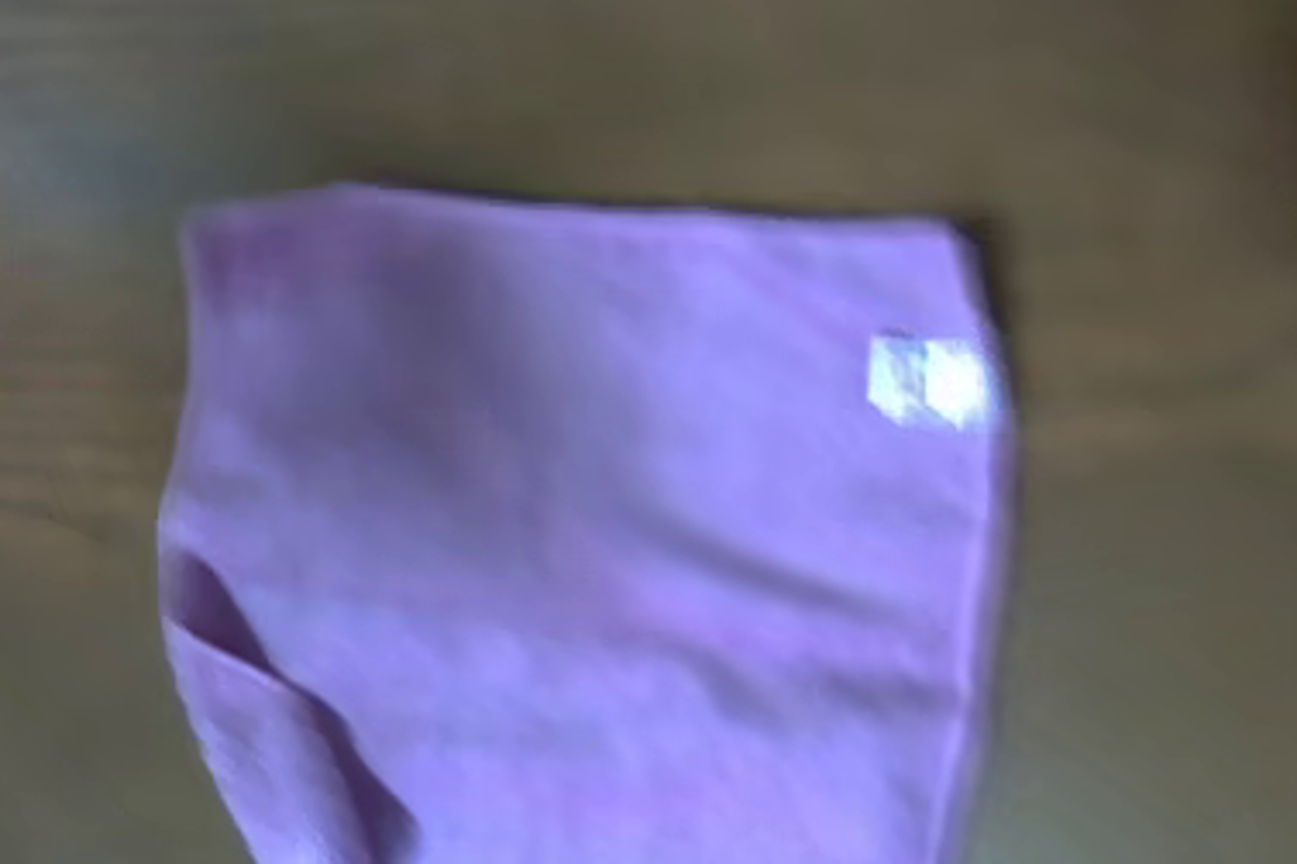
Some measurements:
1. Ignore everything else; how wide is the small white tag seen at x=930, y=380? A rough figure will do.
3 cm.
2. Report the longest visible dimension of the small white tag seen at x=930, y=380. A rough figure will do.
4 cm.
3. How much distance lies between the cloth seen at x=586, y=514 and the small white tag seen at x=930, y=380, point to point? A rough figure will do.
12 cm.
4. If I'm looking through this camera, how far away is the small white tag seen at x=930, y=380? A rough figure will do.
35 cm.
